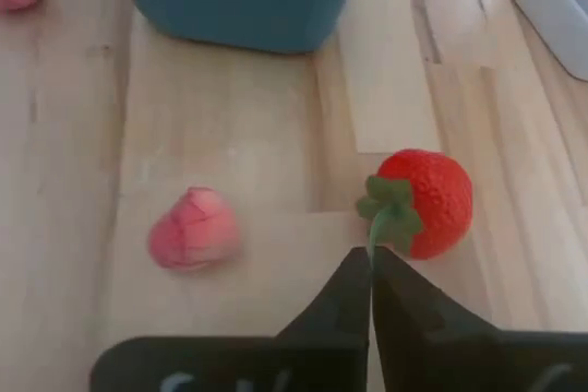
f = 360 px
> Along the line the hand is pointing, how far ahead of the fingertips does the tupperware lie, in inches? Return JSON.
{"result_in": 2.1}
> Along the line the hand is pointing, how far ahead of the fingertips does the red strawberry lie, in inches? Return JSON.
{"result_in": 0.6}
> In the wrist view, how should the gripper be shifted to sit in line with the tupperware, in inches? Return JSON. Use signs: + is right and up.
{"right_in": -1.8, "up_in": 2.8}
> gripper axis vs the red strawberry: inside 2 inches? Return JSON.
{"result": true}
